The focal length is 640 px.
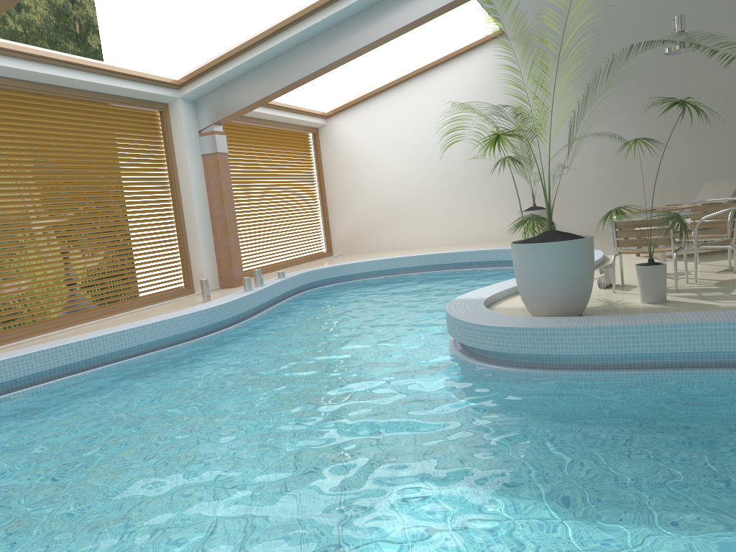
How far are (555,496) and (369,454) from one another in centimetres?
107

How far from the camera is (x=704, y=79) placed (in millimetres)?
11868

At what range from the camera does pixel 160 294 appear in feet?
31.3

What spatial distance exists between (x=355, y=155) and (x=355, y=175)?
17.9 inches

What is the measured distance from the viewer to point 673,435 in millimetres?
3270

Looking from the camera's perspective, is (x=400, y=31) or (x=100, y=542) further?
(x=400, y=31)

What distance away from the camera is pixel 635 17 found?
12.1 metres

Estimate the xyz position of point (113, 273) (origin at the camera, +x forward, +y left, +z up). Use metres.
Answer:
(8.97, 3.59, 0.04)

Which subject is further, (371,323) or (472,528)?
(371,323)

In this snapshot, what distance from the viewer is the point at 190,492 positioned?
3241 millimetres

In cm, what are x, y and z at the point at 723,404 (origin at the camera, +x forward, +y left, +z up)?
(363, -202, -73)

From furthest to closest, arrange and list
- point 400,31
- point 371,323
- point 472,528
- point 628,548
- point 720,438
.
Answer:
point 400,31, point 371,323, point 720,438, point 472,528, point 628,548

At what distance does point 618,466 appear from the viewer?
2.99 meters

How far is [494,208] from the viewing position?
13.6 metres

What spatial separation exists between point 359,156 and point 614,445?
1199 cm

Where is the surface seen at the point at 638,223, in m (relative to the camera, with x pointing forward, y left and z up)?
(5.95, -2.52, 0.49)

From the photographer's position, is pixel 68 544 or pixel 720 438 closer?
pixel 68 544

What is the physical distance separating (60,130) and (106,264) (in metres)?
1.86

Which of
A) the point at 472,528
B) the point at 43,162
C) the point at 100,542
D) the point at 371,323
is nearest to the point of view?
the point at 472,528

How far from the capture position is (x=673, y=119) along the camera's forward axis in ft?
39.8

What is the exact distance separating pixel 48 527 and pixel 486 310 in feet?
11.9

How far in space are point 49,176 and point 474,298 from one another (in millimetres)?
5677

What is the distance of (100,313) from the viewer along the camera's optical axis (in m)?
8.41
